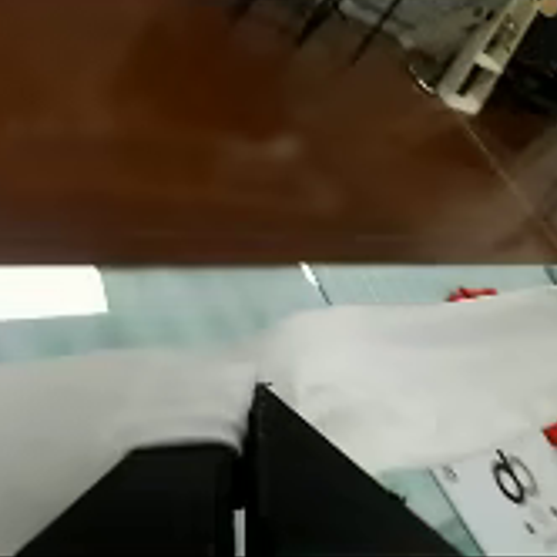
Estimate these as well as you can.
[request] How far does the camera sit from point (28, 347)?
[reply] 773 mm
[request] From this vantage point, how far off is point (159, 317)?
[reply] 924 mm
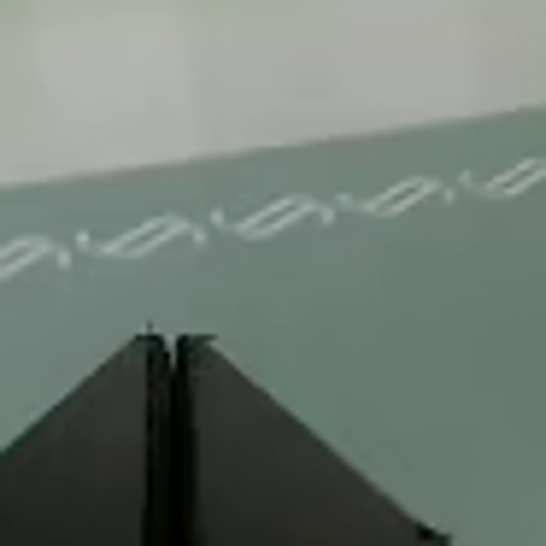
[request] How far does the camera sit from point (431, 343)?
[reply] 390 mm
[request] From this vantage point, how far off is point (308, 120)?
[reply] 374 mm
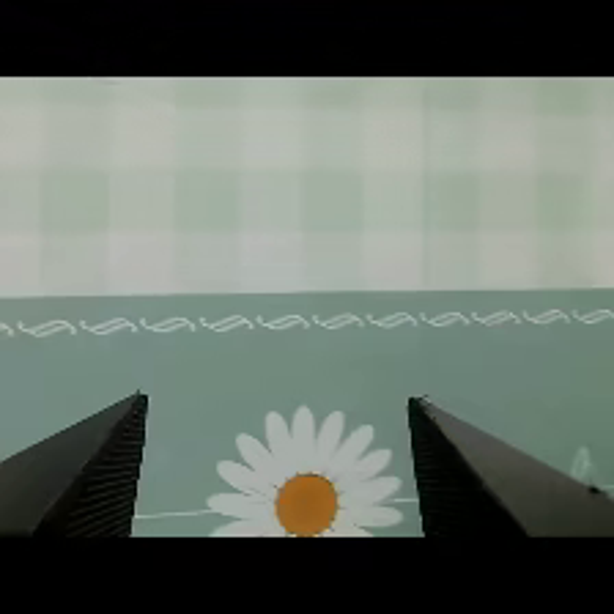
[request] How far does the camera sit from point (37, 379)?
[reply] 381 mm
[request] From this vantage point, how far off is point (365, 420)?
[reply] 408 mm
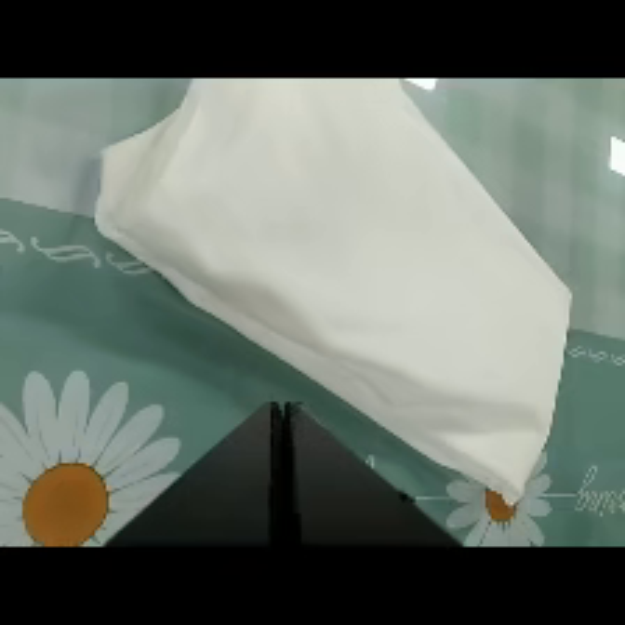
[request] How far does the camera sit from point (511, 171)?
[reply] 507 mm
[request] From this vantage point, how far off is point (216, 185)?
[reply] 328 mm
